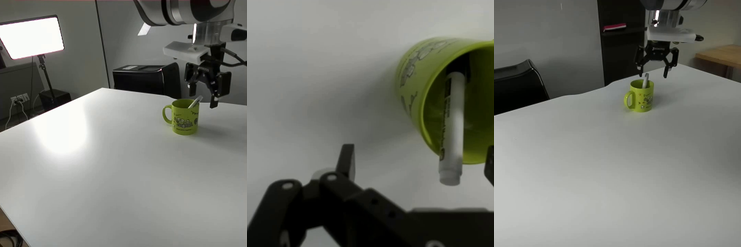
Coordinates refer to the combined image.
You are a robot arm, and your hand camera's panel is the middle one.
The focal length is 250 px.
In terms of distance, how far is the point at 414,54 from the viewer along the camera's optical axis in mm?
210

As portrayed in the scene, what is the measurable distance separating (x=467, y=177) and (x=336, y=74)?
19.5 centimetres

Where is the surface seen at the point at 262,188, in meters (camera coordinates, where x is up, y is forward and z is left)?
(-0.072, 0.280, 0.119)

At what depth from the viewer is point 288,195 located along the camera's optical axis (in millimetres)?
102

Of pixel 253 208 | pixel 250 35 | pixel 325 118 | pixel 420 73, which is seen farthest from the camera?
pixel 253 208

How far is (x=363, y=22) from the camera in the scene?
0.743 ft

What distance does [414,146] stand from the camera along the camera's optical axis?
27.8 centimetres

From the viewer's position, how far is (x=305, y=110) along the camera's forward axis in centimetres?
25.1

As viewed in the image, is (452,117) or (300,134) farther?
(300,134)

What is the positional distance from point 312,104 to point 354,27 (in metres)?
0.08

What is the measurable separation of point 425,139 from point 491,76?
8.6 centimetres

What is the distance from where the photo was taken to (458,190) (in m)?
0.31

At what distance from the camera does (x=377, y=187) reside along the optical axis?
0.29m

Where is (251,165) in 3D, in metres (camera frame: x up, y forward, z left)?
(-0.045, 0.268, 0.126)

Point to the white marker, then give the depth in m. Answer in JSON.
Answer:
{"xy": [452, 124], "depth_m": 0.173}

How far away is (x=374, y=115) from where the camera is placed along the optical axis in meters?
0.26

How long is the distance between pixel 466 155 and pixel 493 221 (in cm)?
9.9
